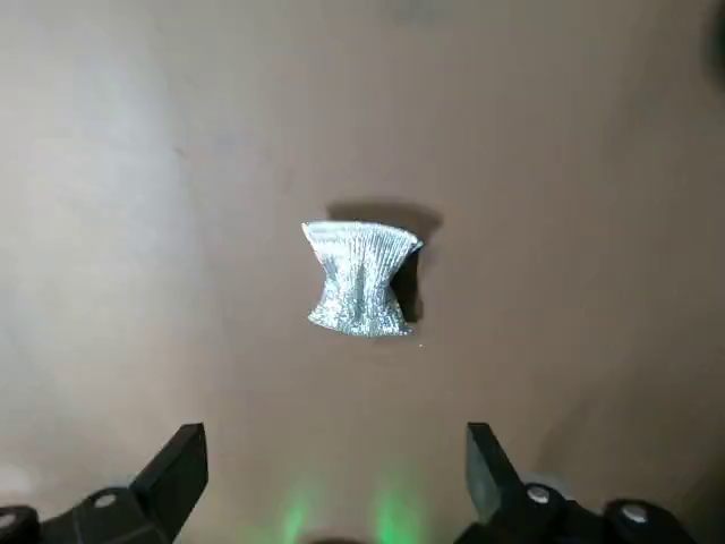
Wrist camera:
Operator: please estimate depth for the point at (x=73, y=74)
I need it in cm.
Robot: 30.8 cm.
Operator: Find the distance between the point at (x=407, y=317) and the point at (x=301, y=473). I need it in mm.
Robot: 282 mm.
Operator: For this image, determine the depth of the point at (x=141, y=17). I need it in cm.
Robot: 28.4 cm.
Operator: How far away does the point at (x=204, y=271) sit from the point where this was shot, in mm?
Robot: 392 mm.
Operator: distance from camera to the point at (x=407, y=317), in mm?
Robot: 398 mm.
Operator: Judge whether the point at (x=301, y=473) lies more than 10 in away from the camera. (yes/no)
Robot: Yes.
